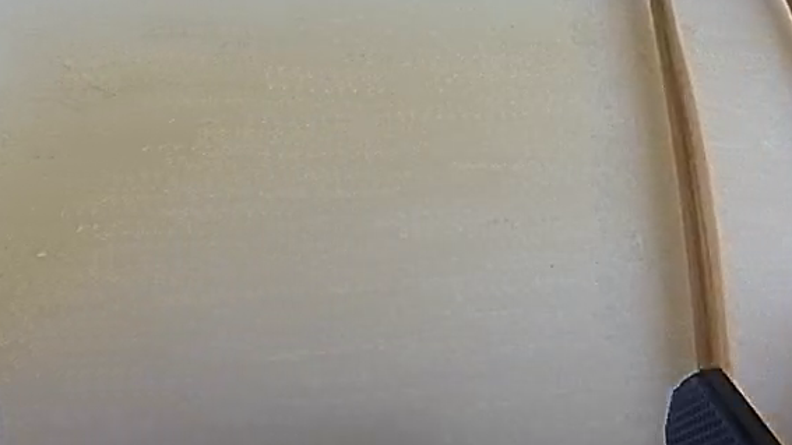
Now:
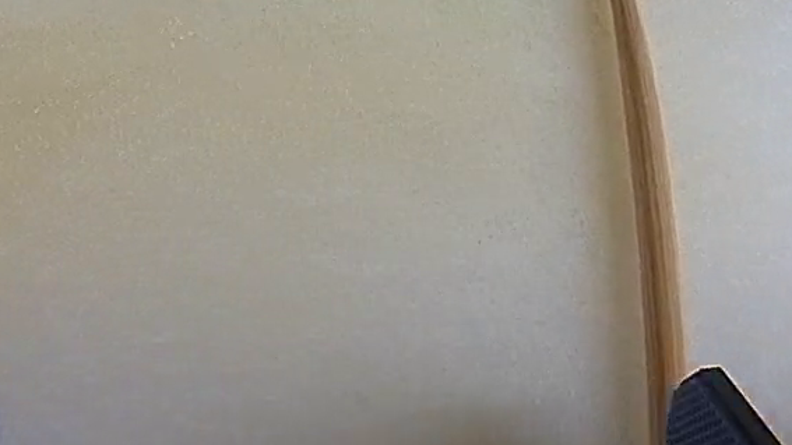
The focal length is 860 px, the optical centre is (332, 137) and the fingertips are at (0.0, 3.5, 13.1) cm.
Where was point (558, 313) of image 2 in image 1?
[616, 329]
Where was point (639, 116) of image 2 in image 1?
[686, 151]
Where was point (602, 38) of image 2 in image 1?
[651, 79]
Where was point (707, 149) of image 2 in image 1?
[747, 180]
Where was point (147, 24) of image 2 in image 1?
[238, 68]
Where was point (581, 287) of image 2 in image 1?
[634, 307]
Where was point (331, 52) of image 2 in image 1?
[408, 95]
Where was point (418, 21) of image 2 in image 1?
[485, 65]
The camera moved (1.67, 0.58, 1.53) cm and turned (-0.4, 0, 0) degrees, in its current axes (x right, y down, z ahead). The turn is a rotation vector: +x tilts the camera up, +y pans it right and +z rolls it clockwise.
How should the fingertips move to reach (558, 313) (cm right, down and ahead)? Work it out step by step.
Match in image 1: (616, 329)
Lens distortion: too large to triangulate
Estimated depth: about 13.8 cm
Right of the camera: about 3.8 cm
Down from the camera: about 2.9 cm
From the fingertips = (right, down, depth) - fingertips = (3.8, 2.9, 13.8) - (0.0, 3.5, 13.1) = (3.8, -0.6, 0.7) cm
Between the fingers? maybe
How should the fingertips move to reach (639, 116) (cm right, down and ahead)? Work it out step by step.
Match in image 1: (686, 151)
Lens distortion: too large to triangulate
Estimated depth: about 16.0 cm
Right of the camera: about 6.0 cm
Down from the camera: about -0.4 cm
From the fingertips = (right, down, depth) - fingertips = (6.0, -0.4, 16.0) - (0.0, 3.5, 13.1) = (6.0, -3.9, 2.9) cm
Between the fingers? no
